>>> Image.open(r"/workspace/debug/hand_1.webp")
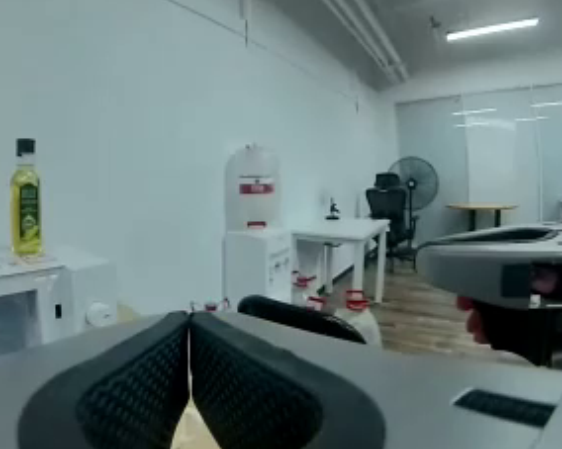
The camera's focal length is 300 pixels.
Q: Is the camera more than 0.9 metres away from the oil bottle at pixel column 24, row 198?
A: No
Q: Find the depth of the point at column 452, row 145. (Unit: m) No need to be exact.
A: Approximately 4.5 metres
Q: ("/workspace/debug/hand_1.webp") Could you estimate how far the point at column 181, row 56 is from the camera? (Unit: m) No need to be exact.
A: Approximately 1.3 metres
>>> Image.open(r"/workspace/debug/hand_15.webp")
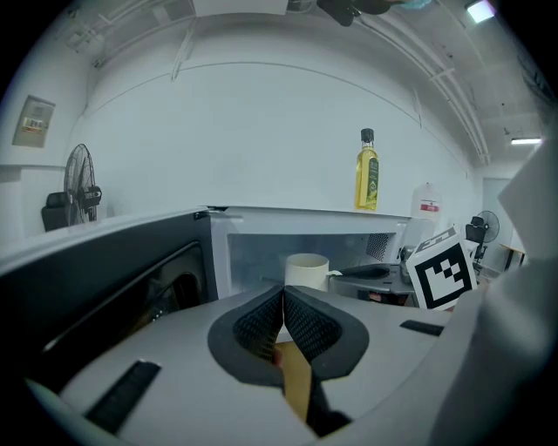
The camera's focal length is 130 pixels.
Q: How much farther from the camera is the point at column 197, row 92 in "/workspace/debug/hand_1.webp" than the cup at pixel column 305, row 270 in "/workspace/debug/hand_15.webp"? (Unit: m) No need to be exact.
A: 1.3 metres
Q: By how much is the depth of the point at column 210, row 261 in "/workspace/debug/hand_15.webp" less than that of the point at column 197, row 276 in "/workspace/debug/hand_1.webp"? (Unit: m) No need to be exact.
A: 1.5 metres
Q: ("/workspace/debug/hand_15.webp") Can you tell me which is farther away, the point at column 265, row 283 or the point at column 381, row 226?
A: The point at column 265, row 283
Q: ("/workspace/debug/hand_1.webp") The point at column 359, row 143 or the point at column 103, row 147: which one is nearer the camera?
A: The point at column 103, row 147
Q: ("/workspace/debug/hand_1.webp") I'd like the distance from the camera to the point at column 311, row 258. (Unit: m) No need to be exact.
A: Approximately 2.7 metres
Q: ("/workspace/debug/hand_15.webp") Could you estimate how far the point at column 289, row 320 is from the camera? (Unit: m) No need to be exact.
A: Approximately 0.1 metres
